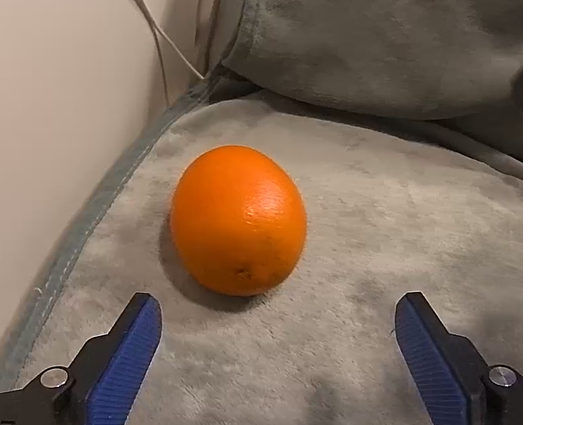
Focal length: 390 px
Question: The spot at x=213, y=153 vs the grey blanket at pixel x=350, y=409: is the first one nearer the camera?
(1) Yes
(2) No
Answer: 2

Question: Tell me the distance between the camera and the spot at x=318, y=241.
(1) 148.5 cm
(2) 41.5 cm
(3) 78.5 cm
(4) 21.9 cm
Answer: 4

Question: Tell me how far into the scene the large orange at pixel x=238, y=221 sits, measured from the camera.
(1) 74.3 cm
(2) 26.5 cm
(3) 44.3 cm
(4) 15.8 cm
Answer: 4

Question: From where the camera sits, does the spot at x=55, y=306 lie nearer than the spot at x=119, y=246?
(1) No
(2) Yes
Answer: 2

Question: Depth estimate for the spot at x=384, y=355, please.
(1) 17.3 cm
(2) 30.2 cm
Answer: 1

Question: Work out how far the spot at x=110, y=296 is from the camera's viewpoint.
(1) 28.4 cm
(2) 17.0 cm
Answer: 2

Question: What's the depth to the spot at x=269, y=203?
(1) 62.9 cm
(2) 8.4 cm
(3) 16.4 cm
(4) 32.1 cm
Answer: 3

